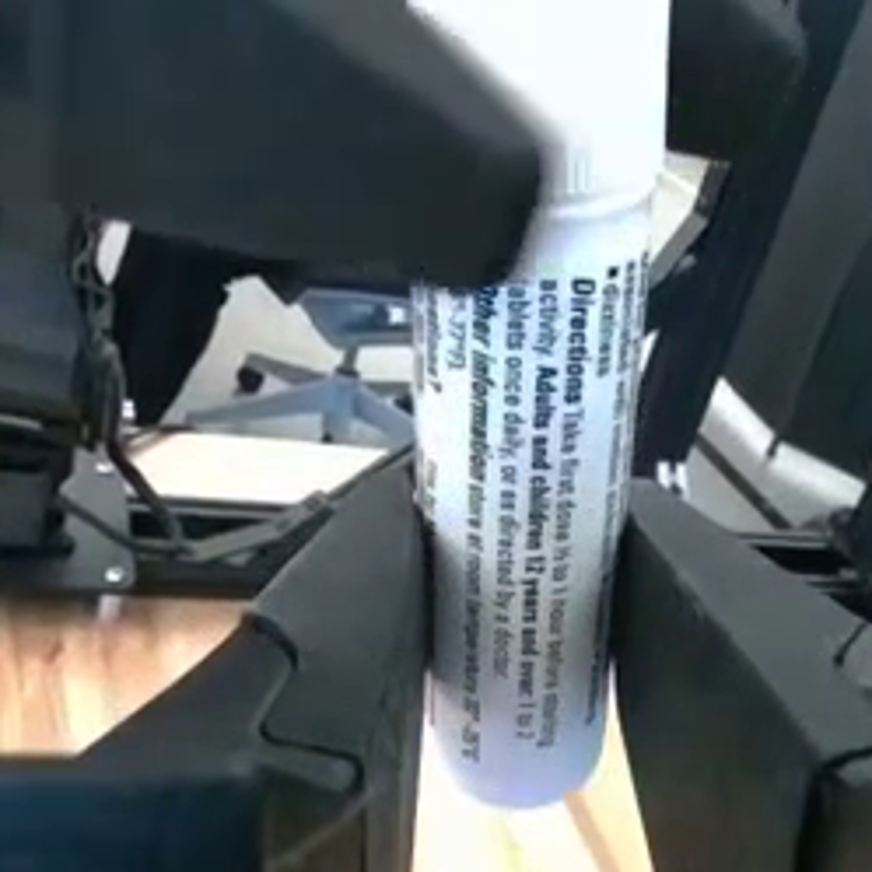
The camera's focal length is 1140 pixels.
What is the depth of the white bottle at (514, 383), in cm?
8.9
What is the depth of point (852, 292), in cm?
268.1
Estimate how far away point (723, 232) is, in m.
0.607
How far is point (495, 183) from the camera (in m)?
0.072
